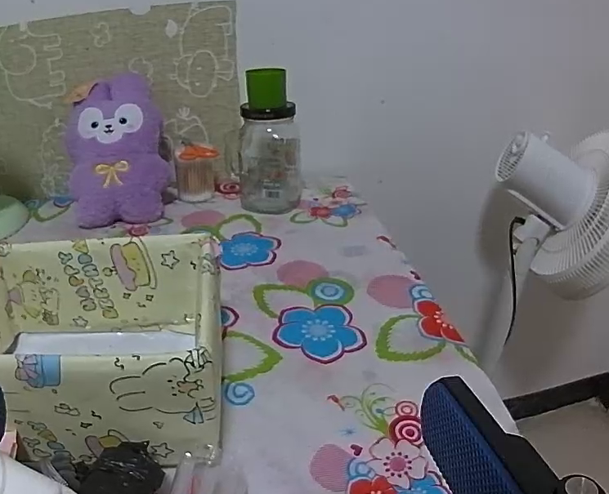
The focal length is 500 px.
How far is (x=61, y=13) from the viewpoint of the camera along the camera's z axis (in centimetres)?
61.3

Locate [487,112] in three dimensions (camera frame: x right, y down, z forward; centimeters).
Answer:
(32.7, -22.9, 82.0)

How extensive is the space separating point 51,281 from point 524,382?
1156 mm

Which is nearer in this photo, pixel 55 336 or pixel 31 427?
pixel 31 427

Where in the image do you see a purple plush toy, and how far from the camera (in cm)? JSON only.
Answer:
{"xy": [118, 156], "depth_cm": 61.0}

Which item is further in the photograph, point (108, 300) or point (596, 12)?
point (596, 12)

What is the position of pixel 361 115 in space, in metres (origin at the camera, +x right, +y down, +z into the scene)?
(0.095, -0.207, 0.781)

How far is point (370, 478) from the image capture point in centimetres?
29.5

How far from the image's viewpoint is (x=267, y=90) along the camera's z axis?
1.974 feet

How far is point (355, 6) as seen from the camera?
0.70 m

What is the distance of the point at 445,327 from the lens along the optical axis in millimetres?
444

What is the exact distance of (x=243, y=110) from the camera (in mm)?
620

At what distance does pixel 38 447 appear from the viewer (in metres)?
0.27

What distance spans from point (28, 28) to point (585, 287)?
3.026ft

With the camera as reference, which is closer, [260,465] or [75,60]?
[260,465]

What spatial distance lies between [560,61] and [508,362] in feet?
2.22

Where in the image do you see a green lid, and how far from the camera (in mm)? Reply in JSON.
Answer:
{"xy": [266, 89], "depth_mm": 601}

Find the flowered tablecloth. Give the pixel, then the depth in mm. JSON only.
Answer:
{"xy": [339, 331], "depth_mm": 438}

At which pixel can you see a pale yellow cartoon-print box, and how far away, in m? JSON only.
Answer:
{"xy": [127, 397], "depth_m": 0.257}

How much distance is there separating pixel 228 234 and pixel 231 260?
66 millimetres

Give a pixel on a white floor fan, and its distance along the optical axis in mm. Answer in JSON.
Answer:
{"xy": [584, 209], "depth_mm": 697}

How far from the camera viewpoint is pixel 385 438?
0.33 metres
